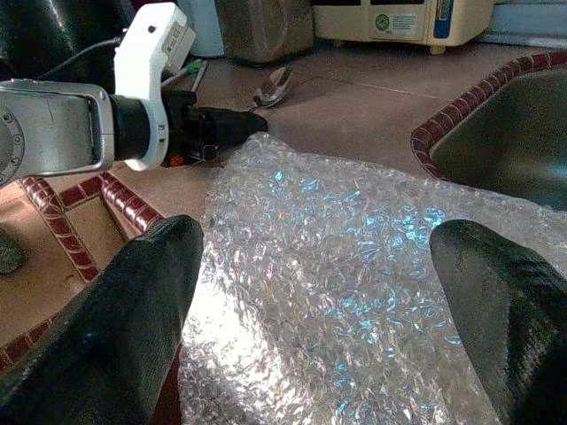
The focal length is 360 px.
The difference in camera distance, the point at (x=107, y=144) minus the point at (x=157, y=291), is 0.161 m.
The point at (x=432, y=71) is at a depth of 0.419 m.
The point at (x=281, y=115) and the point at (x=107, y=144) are 0.191 m apart.
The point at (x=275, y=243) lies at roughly 0.174 m from the camera.
